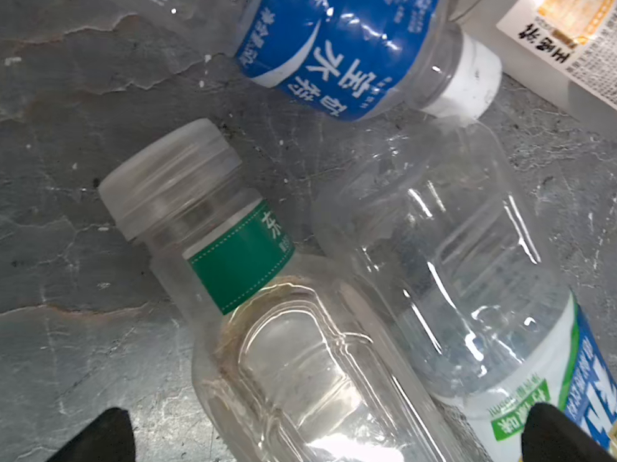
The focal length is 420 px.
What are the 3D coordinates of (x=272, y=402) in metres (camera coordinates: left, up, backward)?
(0.009, -0.043, -0.119)

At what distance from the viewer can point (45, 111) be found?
14.5 centimetres

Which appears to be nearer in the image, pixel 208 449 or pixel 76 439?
pixel 76 439

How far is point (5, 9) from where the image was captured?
0.14 metres

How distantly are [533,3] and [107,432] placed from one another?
7.13 inches

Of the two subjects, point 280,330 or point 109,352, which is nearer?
point 280,330

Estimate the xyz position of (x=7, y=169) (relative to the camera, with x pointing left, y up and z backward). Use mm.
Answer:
(99, 20, -144)

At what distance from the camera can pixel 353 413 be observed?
124 millimetres

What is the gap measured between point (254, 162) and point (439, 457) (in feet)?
0.38

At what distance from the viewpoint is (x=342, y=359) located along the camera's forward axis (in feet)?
0.40

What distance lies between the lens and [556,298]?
140 millimetres

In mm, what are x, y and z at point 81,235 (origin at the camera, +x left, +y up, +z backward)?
(79, -1, -152)

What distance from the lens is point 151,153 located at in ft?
0.38

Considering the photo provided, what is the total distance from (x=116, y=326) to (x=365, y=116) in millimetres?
113

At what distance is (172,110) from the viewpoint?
0.16m

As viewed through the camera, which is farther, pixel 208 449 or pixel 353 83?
pixel 208 449

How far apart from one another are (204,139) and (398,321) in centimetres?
7.8

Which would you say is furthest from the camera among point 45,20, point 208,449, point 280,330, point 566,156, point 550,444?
point 566,156

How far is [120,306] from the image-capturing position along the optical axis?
158 mm

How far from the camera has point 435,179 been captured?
0.13 m

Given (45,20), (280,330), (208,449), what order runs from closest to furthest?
(280,330), (45,20), (208,449)

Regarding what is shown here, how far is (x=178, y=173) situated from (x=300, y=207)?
2.64 inches

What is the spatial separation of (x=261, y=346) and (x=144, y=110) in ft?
0.30
